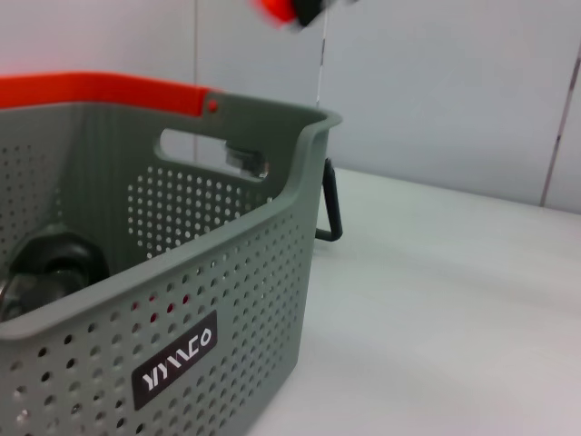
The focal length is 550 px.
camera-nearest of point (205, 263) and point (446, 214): Point (205, 263)
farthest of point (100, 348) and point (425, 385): Point (425, 385)
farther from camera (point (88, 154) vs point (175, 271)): Point (88, 154)
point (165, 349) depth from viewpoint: 24.6 centimeters
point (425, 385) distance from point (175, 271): 25.7 centimeters
